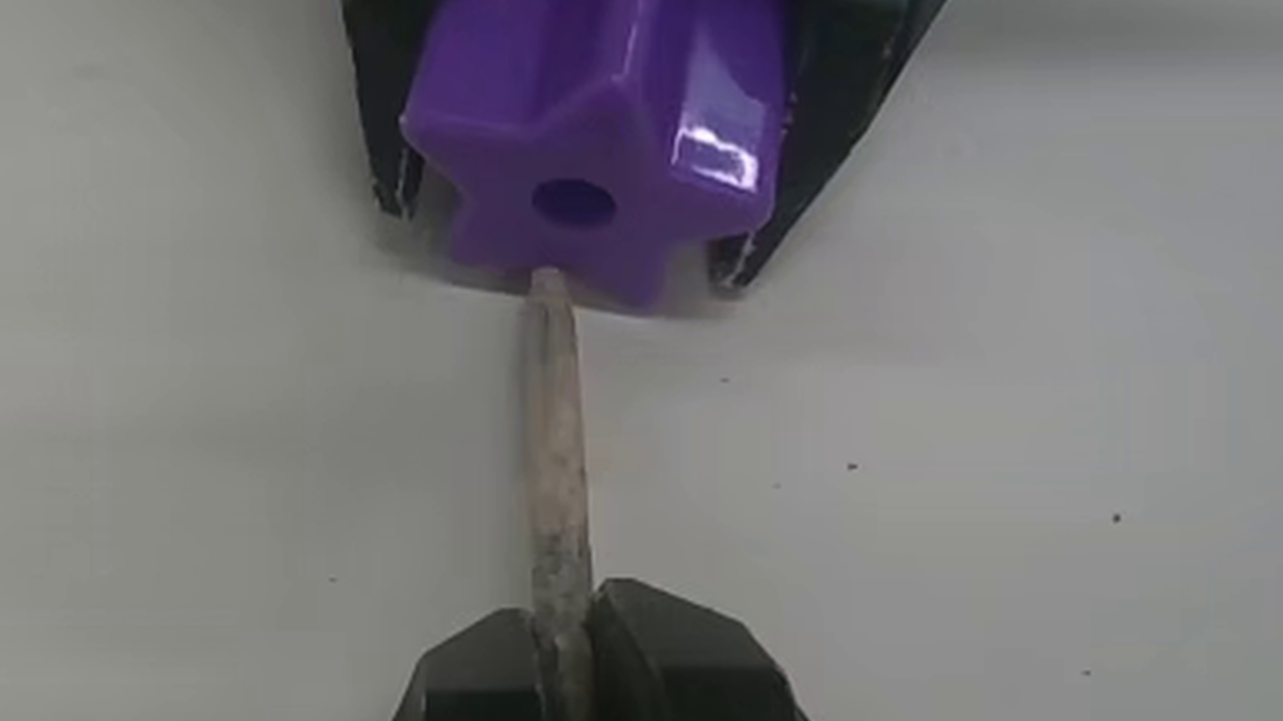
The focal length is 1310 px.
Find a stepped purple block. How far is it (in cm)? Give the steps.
Pixel: (596, 101)
Edges: (441, 7), (782, 94)
Size in pixels = √((782 - 441)² + (94 - 7)²) = 352 px
Actual size ≈ 3.1 cm
Distance from the camera = focal length · actual size / size in pixels = 1310 · 3.1 / 352 = 11.5 cm
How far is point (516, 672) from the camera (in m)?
0.082
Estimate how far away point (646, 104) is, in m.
0.106
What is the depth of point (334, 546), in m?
0.122
